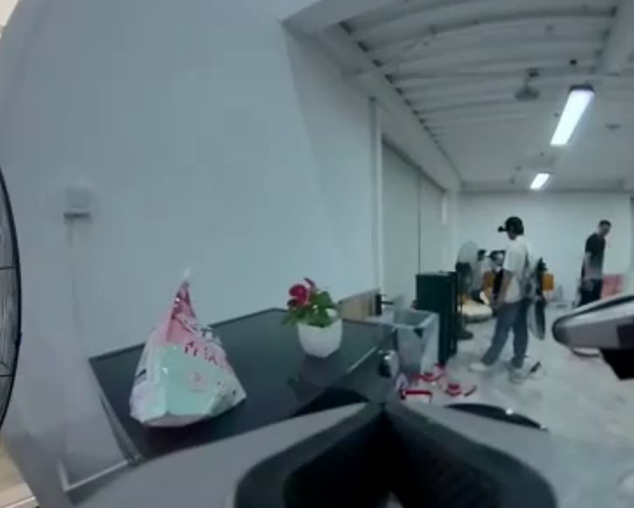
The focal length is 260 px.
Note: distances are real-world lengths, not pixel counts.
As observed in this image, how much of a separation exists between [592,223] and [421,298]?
406.3 centimetres

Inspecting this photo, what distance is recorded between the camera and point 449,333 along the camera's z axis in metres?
2.412

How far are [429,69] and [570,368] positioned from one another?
322.8 centimetres

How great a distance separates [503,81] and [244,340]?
267.9cm

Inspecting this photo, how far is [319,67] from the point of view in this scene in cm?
152.7

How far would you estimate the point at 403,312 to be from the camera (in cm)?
204.5

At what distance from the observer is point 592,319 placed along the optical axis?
0.133 m

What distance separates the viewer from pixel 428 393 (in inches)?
31.87

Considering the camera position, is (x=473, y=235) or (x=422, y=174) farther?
(x=473, y=235)

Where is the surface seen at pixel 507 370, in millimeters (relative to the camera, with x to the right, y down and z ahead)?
(1889, 1188, 2076)

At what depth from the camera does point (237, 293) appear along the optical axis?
3.693 ft

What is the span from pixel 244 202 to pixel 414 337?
1279 millimetres

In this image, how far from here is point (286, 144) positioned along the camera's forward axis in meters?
1.345

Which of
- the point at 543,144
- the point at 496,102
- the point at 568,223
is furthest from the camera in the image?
the point at 568,223

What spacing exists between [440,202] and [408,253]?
1.873 m

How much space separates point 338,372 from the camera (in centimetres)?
43.4

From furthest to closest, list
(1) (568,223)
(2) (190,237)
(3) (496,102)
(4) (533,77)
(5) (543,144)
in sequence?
(1) (568,223) → (5) (543,144) → (3) (496,102) → (4) (533,77) → (2) (190,237)

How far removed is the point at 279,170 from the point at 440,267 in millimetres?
3886

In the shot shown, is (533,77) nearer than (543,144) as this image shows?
Yes

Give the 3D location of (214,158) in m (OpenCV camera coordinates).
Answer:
(-0.418, -0.382, 1.041)

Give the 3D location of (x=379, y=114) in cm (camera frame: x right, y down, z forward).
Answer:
(50.1, -122.4, 212.4)

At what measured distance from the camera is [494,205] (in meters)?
4.279

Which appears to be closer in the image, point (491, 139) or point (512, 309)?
point (512, 309)
